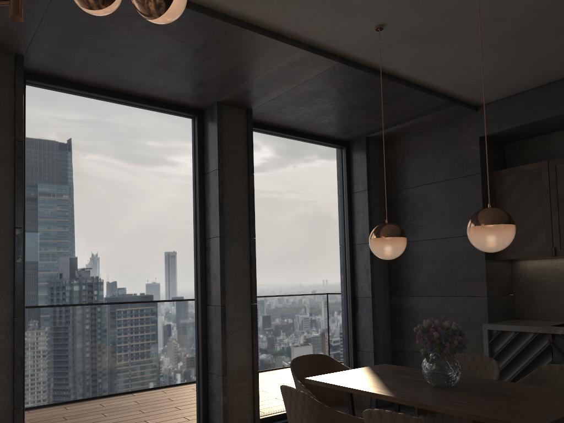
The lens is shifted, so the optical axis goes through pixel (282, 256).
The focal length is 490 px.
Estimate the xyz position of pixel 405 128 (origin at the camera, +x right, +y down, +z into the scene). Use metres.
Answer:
(1.32, -1.37, 5.20)

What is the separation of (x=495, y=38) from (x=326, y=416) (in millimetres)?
2831

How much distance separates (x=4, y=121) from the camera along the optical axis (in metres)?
3.30

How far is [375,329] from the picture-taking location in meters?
5.42

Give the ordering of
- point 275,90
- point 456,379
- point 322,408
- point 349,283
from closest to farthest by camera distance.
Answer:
1. point 322,408
2. point 456,379
3. point 275,90
4. point 349,283

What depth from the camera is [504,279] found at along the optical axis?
4.86 meters

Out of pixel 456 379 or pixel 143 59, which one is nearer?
pixel 456 379

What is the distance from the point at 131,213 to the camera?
4.08 m

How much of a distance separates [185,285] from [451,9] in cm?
293

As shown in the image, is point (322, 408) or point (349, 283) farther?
point (349, 283)

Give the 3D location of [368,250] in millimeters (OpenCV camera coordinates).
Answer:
(964, -64, 5406)

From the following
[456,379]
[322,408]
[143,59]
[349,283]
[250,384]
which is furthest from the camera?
[349,283]

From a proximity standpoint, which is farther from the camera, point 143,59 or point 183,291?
point 183,291

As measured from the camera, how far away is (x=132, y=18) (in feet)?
9.67

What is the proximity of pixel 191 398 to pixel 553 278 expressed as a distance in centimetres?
356

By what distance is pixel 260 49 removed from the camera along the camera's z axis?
337cm

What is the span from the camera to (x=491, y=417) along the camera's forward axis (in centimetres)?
213

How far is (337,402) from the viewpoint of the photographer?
12.1ft

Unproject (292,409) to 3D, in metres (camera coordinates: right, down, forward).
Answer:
(0.05, 0.81, 2.57)

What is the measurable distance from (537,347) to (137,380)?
3.41 meters

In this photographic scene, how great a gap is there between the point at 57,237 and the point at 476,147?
387 centimetres

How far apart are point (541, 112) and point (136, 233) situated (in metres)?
3.67

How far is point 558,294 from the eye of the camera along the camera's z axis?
4593 mm
